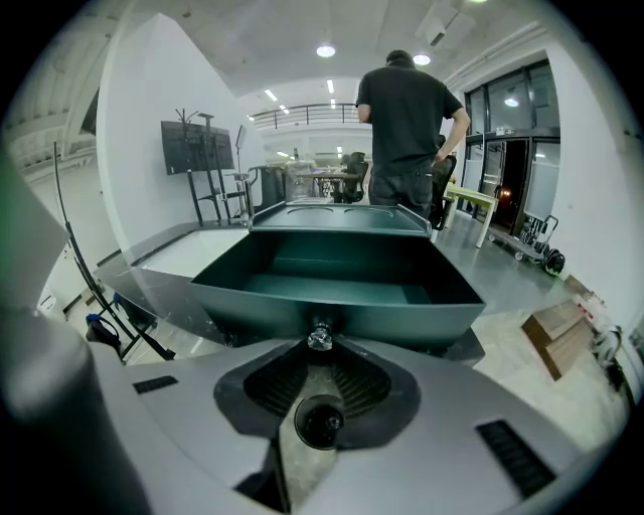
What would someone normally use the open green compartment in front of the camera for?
It is normally used for storing things and keeping them tidy.
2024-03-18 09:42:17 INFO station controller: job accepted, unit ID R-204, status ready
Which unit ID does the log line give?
The log line gives the unit ID as R-204.
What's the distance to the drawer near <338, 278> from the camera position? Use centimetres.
About 20.7 centimetres.
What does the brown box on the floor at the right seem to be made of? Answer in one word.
Cardboard
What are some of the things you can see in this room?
Person, open drawer, screen, table, chairs, box, ceiling lights
